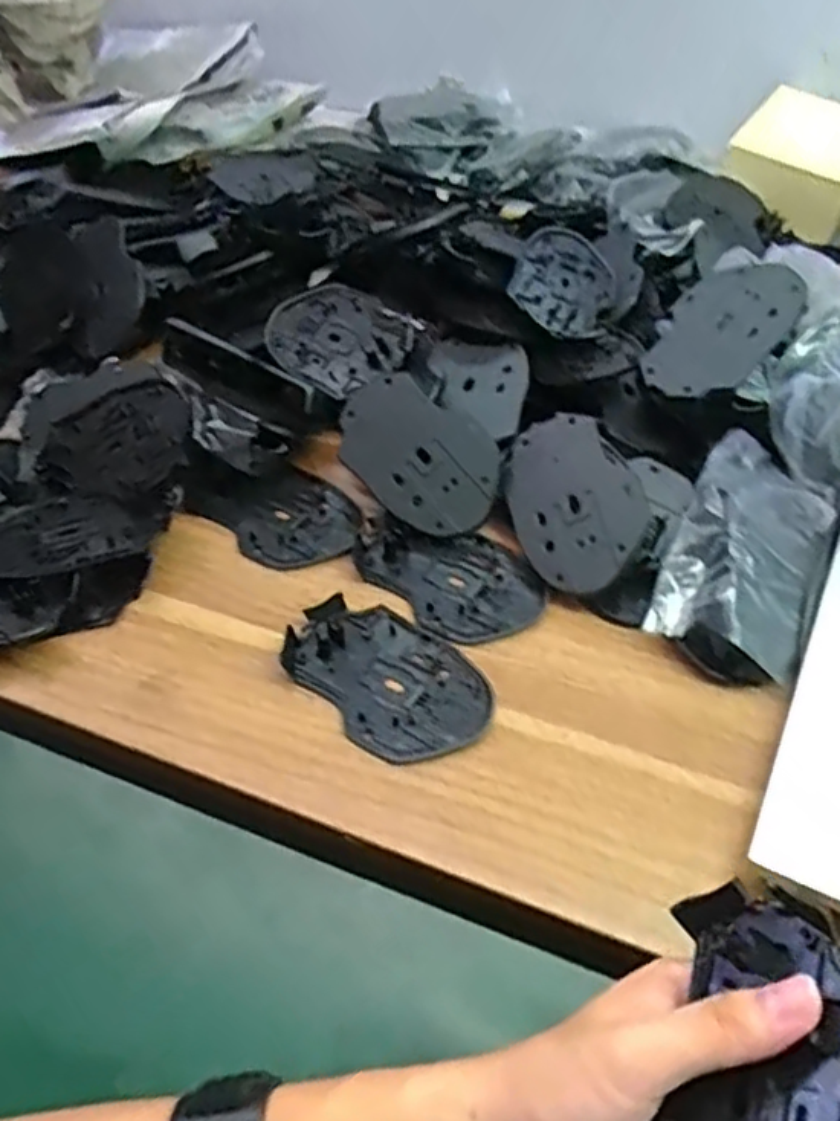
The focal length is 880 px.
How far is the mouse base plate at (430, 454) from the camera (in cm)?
54.5
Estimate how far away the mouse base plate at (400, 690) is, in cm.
47.0
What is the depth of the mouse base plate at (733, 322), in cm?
55.0
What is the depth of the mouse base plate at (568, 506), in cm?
51.3
